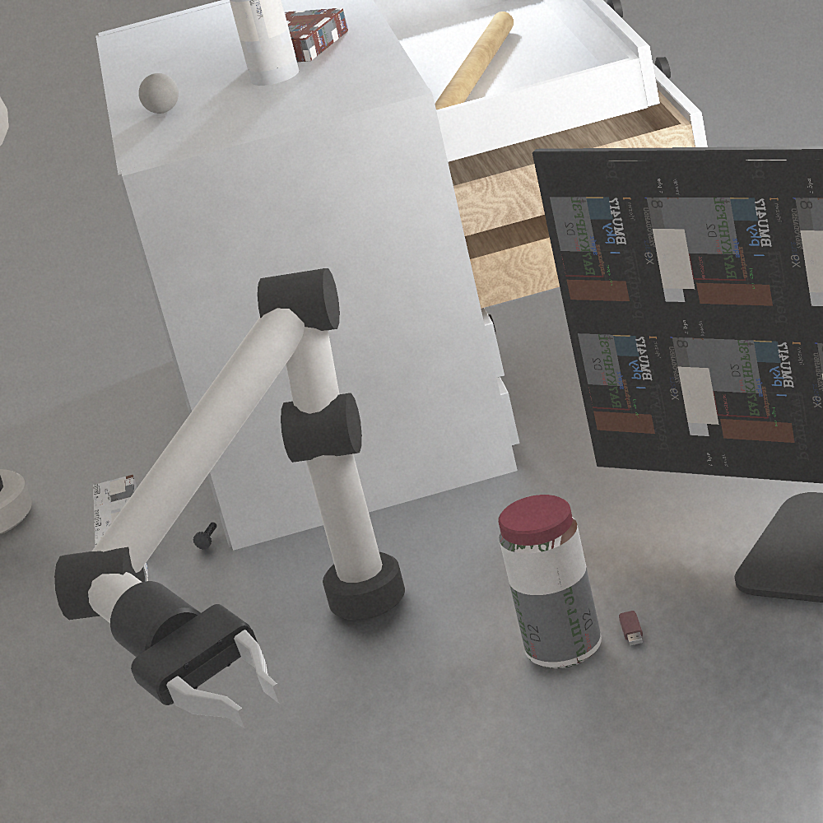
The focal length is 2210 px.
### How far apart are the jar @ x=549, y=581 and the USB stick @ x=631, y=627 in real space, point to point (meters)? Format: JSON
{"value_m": 0.1}

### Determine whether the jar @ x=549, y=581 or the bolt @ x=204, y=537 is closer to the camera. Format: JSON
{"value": "jar"}

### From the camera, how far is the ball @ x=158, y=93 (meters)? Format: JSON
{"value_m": 2.2}

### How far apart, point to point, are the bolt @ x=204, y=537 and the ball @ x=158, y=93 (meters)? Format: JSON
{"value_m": 0.5}

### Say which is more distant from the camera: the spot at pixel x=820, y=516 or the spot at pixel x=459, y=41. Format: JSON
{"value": "spot at pixel x=459, y=41"}

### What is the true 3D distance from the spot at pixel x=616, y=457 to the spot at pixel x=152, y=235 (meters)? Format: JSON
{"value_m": 0.5}

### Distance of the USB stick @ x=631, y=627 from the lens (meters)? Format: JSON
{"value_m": 2.0}

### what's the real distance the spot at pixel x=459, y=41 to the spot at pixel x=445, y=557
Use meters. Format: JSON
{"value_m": 0.7}

